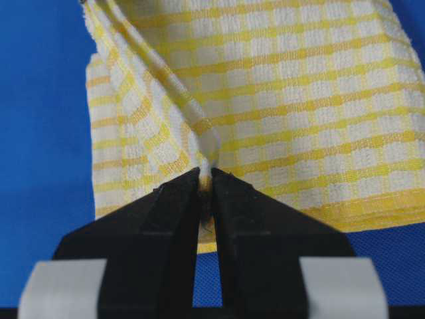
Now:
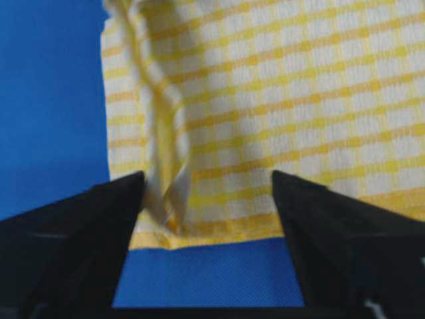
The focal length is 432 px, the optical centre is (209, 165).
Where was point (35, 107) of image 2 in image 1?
[14, 130]
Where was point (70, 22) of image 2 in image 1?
[44, 49]
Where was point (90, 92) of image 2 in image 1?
[64, 113]
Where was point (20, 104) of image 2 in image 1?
out of view
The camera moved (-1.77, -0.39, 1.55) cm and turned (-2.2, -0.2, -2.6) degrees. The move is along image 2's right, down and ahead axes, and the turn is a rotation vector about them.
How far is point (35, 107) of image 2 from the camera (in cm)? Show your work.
In image 1: (14, 130)
Lens distortion: small
With the camera's turn undone = (14, 130) rotated by (2.2, 0.2, 2.6) degrees = (17, 104)
Shift in x = 17 - 35 = -18 px
Pixels from centre = 17 - 209 = -192 px
Depth = (focal length * move right - pixels from centre * move ahead) / shift = (432 * (-1.77) - (-192) * 1.55) / (-18) = (-764.64 - (-297.6)) / (-18) = -467.04 / (-18) = 25.9 cm
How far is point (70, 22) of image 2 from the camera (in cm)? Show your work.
In image 1: (44, 49)
Lens distortion: small
With the camera's turn undone = (44, 49) rotated by (2.2, 0.2, 2.6) degrees = (50, 24)
Shift in x = 50 - 70 = -20 px
Pixels from centre = 50 - 209 = -159 px
Depth = (focal length * move right - pixels from centre * move ahead) / shift = (432 * (-1.77) - (-159) * 1.55) / (-20) = (-764.64 - (-246.45)) / (-20) = -518.19 / (-20) = 25.9 cm
